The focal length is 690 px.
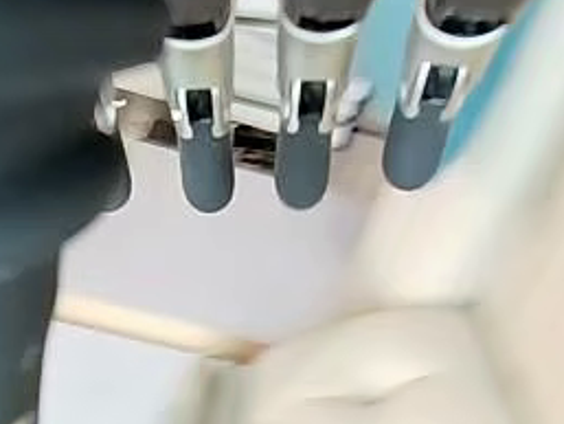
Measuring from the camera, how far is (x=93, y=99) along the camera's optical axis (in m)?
0.062

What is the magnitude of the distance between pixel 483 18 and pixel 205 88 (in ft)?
0.207

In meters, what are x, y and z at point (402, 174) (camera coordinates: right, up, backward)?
(0.037, 0.011, -0.234)

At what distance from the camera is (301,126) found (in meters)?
0.175

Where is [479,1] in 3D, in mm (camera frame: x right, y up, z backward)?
(40, 42, -164)

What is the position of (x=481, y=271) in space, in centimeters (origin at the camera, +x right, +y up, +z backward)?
(26.6, -8.5, -99.2)

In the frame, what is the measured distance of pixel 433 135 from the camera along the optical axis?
20.9 cm

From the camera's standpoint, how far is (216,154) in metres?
0.168

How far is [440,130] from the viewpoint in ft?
0.678

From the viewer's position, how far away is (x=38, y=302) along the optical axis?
0.202 ft

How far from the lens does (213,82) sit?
151mm

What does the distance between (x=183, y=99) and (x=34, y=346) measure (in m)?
0.098

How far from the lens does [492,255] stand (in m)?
0.974

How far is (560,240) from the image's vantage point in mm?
850
